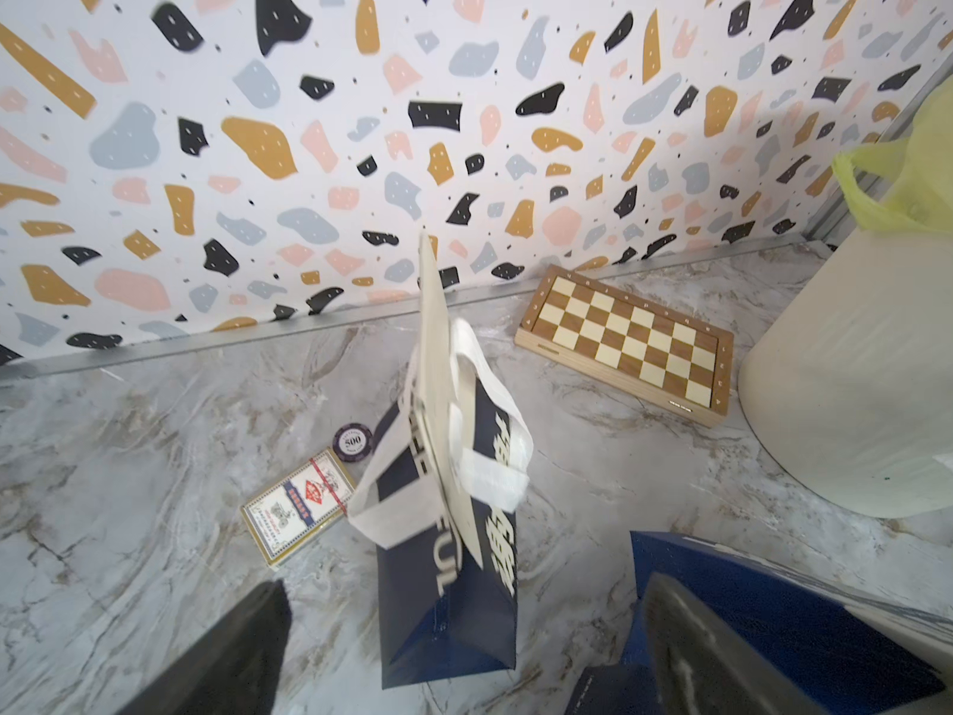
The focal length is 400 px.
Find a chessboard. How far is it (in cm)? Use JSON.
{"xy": [639, 346], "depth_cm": 45.4}
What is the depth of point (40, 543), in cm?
33.5
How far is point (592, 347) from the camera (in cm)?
44.9
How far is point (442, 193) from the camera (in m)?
0.43
